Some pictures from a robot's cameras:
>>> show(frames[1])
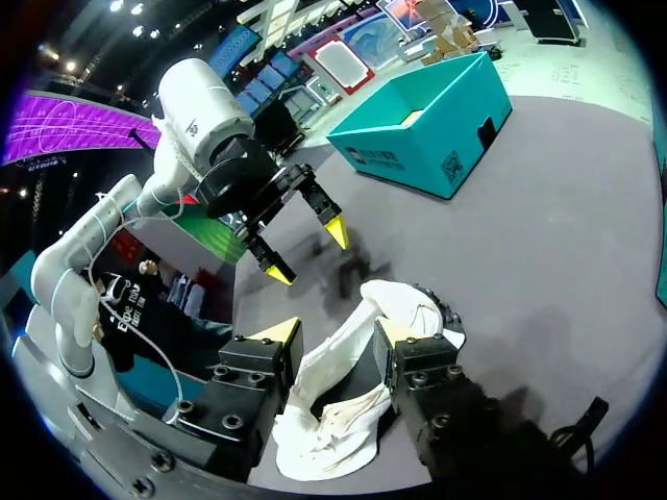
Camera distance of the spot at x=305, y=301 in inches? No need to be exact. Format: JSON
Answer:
{"result_in": 17}
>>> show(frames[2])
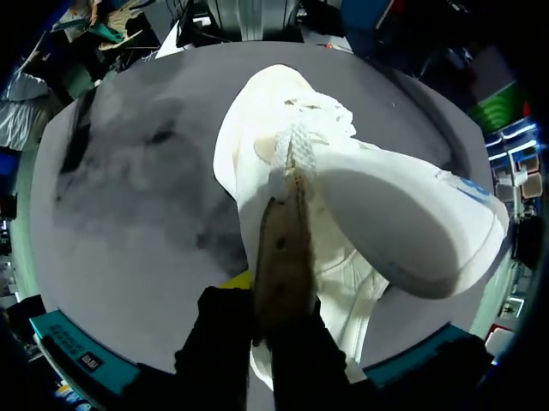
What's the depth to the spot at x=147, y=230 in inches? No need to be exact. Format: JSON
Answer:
{"result_in": 8}
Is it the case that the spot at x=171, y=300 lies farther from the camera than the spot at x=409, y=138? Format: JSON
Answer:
{"result": false}
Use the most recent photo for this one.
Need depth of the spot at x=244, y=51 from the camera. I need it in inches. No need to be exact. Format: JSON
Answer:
{"result_in": 9}
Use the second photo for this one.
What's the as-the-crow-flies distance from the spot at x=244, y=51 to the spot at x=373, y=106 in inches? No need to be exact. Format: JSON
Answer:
{"result_in": 9}
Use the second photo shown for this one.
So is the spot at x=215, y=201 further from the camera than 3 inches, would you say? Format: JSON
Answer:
{"result": true}
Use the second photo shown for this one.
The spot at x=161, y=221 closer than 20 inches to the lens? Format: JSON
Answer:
{"result": true}
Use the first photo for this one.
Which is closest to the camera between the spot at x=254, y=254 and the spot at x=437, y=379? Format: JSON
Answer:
{"result": "spot at x=437, y=379"}
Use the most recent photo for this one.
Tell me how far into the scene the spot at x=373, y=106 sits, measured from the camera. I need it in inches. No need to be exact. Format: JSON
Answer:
{"result_in": 9}
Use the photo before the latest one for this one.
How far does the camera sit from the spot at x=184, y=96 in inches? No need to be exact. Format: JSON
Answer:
{"result_in": 7}
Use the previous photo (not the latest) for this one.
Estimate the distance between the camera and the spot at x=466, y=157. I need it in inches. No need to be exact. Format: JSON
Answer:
{"result_in": 12}
